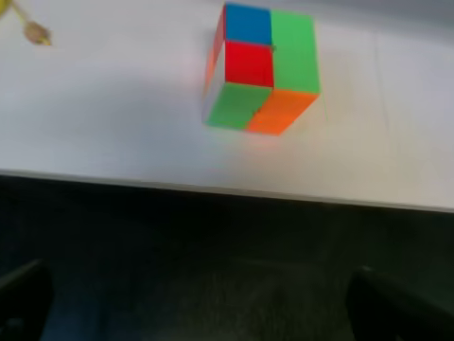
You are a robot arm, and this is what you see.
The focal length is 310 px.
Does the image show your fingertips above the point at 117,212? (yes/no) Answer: No.
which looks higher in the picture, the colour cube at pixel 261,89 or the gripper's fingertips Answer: The colour cube at pixel 261,89.
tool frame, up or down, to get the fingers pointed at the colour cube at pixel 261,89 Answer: Up.
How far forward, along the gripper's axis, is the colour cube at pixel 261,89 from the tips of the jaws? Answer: Approx. 8.0 cm.
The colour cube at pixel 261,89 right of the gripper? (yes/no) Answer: Yes.
